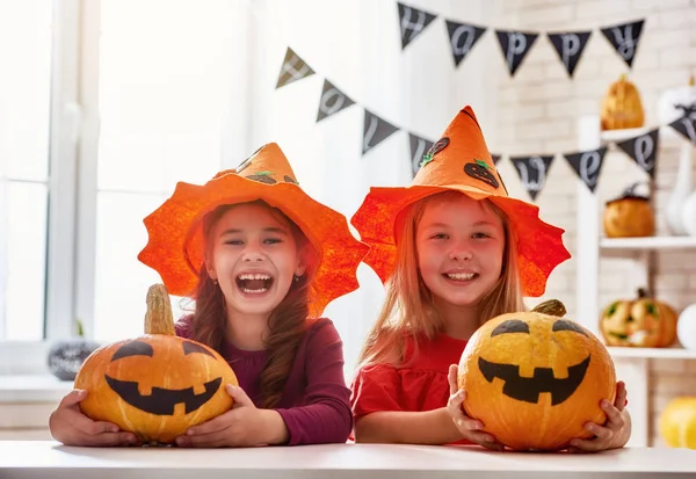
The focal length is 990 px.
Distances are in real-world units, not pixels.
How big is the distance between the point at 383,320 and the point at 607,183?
8.16 feet

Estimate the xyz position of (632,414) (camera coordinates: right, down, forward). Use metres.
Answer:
(1.16, 0.71, 4.02)

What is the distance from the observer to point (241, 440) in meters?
1.30

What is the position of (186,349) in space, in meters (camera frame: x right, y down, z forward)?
(-0.22, 0.15, 1.33)

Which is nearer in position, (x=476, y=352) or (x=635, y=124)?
(x=476, y=352)

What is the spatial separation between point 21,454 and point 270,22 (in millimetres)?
3010

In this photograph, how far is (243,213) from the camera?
1.74 m

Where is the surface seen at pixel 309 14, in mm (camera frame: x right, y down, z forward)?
(-153, -888, 3889)

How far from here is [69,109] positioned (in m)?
3.63

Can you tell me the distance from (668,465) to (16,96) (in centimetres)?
305

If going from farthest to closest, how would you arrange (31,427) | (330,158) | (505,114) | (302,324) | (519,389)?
(505,114)
(330,158)
(31,427)
(302,324)
(519,389)

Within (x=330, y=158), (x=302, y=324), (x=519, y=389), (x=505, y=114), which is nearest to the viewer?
(x=519, y=389)

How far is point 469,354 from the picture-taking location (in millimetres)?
1331

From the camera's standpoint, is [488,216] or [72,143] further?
[72,143]

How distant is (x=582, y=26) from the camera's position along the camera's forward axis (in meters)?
4.43

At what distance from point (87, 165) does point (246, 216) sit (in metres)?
2.11

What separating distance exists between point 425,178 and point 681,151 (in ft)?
7.81

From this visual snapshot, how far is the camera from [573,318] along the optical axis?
430 cm

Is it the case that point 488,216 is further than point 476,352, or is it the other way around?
point 488,216

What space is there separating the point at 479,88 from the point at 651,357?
4.59 ft

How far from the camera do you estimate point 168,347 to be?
1.32 metres

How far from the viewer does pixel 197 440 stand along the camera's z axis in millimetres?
1262

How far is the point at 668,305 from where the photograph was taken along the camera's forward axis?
392cm
